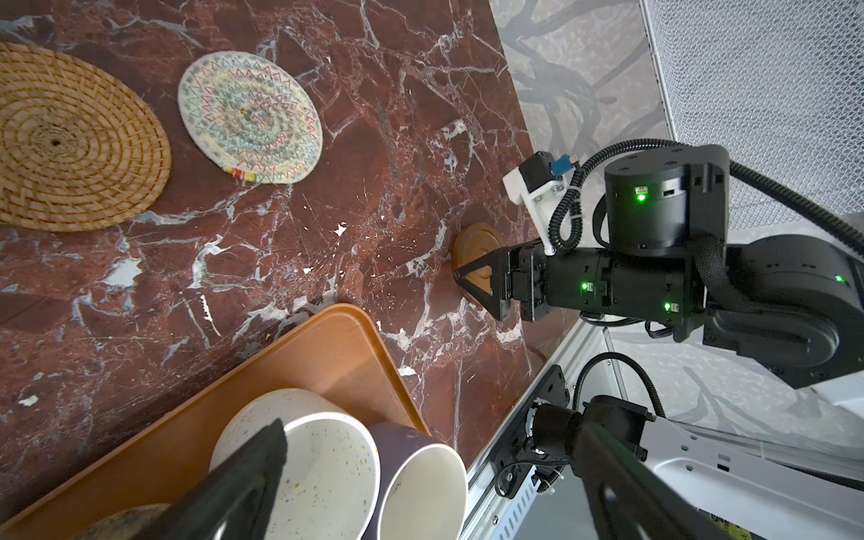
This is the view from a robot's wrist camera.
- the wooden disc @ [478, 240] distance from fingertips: 34 centimeters
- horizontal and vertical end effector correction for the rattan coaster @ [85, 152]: Left: 22 centimeters / up: 6 centimeters
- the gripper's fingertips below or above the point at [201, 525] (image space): Above
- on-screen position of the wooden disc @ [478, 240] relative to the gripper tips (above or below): Above
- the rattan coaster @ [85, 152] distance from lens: 19 centimeters
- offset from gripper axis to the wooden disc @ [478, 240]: Right: 7 centimeters / down: 7 centimeters
